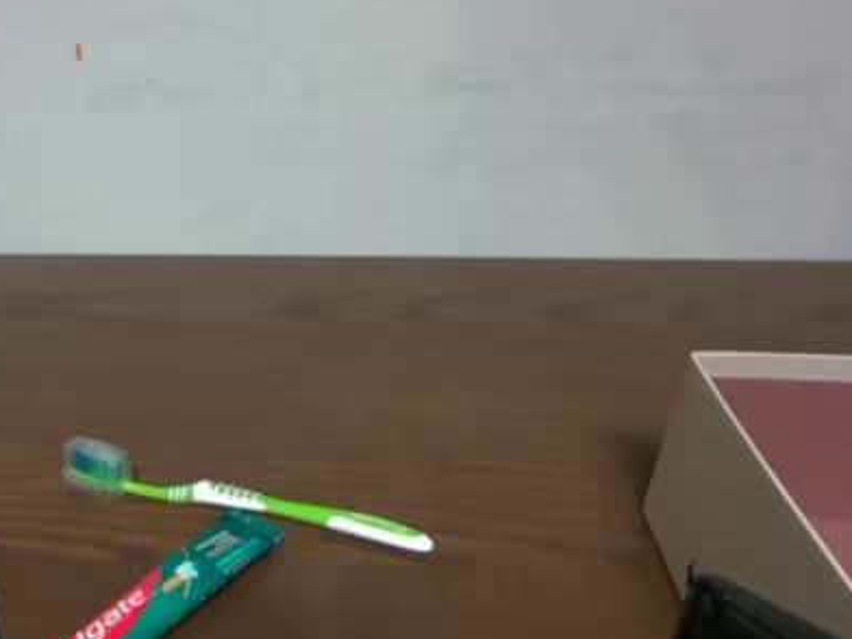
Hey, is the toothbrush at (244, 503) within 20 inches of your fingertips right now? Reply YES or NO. YES
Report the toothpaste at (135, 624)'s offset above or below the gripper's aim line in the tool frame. down 5.4 inches
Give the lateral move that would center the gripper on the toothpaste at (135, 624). left 2.9 inches
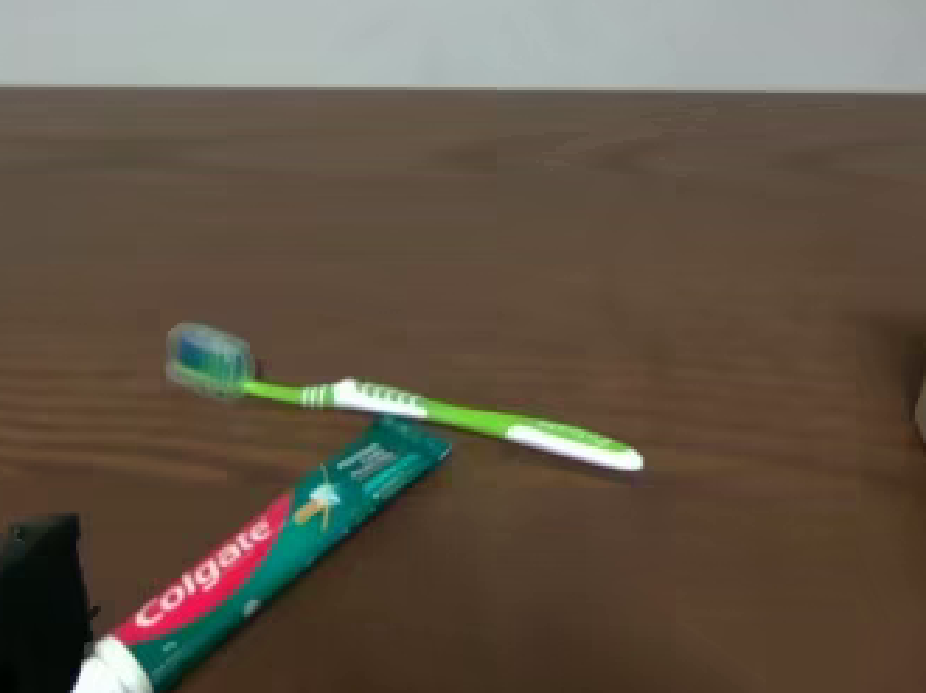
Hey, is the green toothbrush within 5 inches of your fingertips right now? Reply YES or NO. NO
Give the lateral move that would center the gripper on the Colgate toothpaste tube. left 2.8 inches
